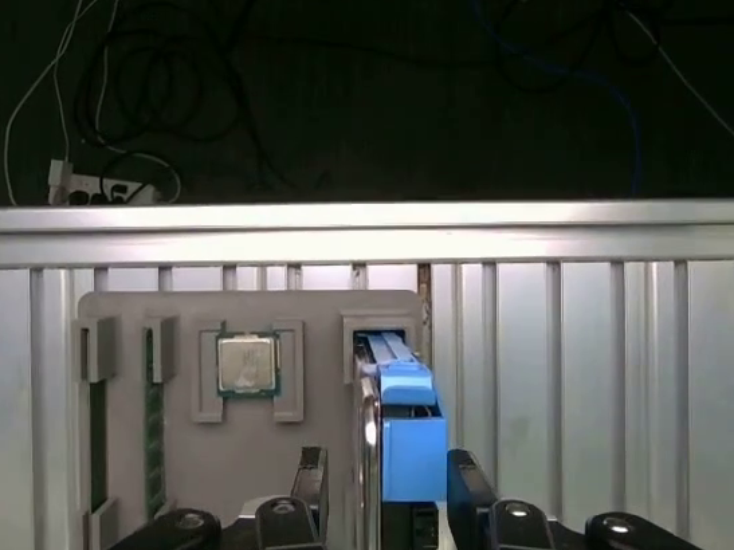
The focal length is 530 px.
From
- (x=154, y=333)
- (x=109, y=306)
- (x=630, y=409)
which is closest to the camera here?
(x=154, y=333)

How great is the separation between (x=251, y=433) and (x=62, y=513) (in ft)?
0.429

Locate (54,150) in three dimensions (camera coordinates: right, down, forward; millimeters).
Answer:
(-686, -272, 1131)

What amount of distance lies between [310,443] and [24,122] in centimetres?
117.1

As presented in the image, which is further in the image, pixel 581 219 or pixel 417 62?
pixel 417 62

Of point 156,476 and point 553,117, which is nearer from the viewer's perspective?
point 156,476

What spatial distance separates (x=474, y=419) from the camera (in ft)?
1.082

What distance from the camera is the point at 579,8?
116.4cm

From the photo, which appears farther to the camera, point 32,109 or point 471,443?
point 32,109

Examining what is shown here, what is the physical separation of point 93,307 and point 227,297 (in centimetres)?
8.0

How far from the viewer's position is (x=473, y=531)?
11.7cm

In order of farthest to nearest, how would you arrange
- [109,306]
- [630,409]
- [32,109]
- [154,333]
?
[32,109]
[630,409]
[109,306]
[154,333]

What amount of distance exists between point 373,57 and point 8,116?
81.6 cm

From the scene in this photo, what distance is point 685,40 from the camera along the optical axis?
3.870ft

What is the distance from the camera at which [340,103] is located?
1144mm

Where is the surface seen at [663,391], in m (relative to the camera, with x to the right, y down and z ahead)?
(0.184, 0.072, 0.333)

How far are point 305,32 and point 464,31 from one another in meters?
0.350

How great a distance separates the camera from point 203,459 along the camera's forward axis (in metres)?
0.316

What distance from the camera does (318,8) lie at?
1137 millimetres

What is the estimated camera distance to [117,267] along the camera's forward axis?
0.321 meters

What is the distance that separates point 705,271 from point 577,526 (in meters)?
0.177

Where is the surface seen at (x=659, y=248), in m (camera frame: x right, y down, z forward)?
(0.181, -0.016, 0.331)

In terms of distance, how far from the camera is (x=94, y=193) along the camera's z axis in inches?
43.05
